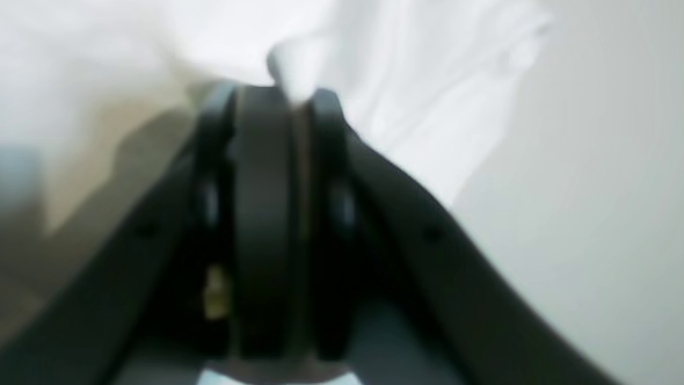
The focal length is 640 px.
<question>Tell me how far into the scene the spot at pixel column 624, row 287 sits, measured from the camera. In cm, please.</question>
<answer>27.4 cm</answer>
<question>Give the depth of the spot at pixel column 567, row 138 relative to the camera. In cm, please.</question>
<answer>24.3 cm</answer>
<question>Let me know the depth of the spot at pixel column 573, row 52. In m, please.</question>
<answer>0.232 m</answer>
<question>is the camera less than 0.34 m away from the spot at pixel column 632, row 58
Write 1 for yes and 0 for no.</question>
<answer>1</answer>
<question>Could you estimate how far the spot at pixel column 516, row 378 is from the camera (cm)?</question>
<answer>6.4 cm</answer>
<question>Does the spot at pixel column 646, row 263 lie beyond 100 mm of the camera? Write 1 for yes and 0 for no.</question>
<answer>1</answer>
